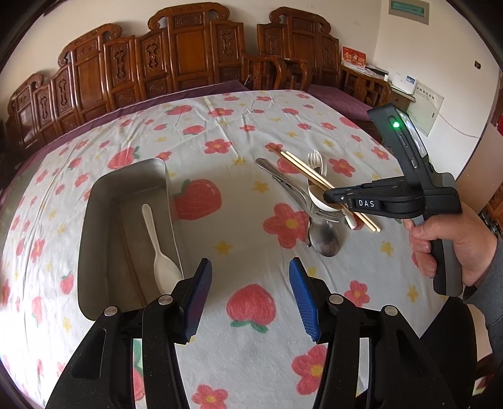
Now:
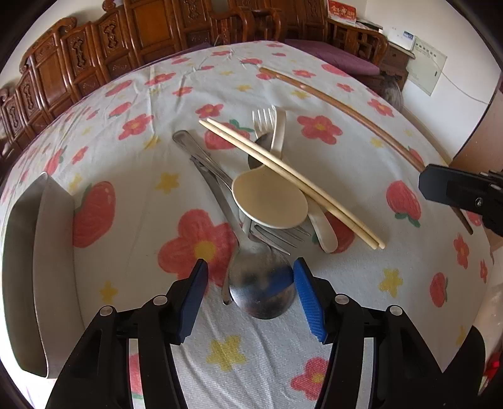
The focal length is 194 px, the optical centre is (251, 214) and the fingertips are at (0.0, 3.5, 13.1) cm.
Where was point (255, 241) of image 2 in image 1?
[319, 218]
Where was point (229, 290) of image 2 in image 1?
[310, 240]
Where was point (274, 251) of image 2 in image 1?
[329, 222]
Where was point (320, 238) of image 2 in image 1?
[348, 220]
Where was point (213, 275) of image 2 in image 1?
[298, 235]
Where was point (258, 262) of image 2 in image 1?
[324, 226]
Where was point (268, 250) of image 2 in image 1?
[326, 222]
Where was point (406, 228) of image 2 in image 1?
[392, 222]
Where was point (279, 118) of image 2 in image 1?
[323, 159]
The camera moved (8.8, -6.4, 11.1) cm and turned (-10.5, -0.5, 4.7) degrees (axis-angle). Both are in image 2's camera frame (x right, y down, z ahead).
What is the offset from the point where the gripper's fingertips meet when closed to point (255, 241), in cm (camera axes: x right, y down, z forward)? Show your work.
Same point in image 1: (319, 218)
Lens distortion: too large to triangulate
Depth by eye: about 13.0 cm
Right of the camera = (x - centre x) * depth / focal length = (255 - 251) * 13.0 / 194 = 0.3 cm
Down from the camera = (y - centre y) * depth / focal length = (241 - 214) * 13.0 / 194 = 1.8 cm
From the fingertips = (right, down, depth) - fingertips = (0.3, 1.8, 13.0) - (0.0, 3.5, 13.1) = (0.3, -1.7, -0.1) cm
Between the fingers? maybe
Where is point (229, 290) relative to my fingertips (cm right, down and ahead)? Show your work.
Same point in image 1: (310, 240)
Lens distortion: small
Corrected for the turn = (310, 240) rotated by (10.5, 0.5, -4.7) degrees = (312, 199)
Shift in y = 199 - 290 = -91 px
Pixels from centre = 199 - 214 = -15 px
Depth = (focal length * move down - pixels from centre * move ahead) / shift = (194 * (-6.4) - (-15) * 11.1) / (-91) = (-1241.6 - (-166.5)) / (-91) = -1075.1 / (-91) = 11.8 cm
Right of the camera: about -1.4 cm
Down from the camera: about 4.9 cm
From the fingertips = (right, down, depth) - fingertips = (-1.4, 4.9, 11.8) - (0.0, 3.5, 13.1) = (-1.4, 1.4, -1.3) cm
Between the fingers? maybe
